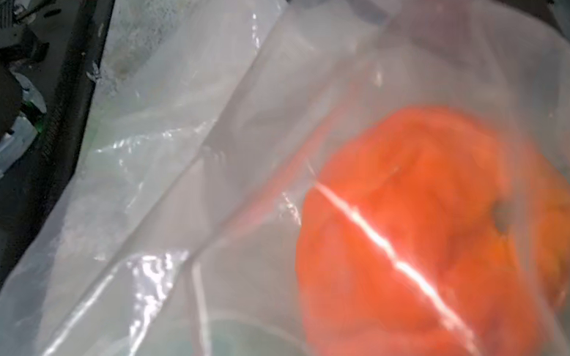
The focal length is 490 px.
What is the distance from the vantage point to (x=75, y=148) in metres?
0.263

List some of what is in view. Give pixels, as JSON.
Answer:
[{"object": "orange", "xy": [442, 260]}]

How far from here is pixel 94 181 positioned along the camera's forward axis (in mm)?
245

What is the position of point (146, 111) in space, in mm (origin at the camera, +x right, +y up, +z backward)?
(-64, 28, -266)

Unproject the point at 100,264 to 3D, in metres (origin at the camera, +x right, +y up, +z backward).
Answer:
(-0.071, -0.034, -0.210)

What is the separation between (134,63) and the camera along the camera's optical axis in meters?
0.295

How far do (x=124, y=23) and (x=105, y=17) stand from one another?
0.62 inches

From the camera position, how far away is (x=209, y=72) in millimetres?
271

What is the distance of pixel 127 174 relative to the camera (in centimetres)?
24.1

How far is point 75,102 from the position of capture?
0.285 metres

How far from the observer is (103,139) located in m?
0.262

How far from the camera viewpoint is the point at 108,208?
23.1 centimetres
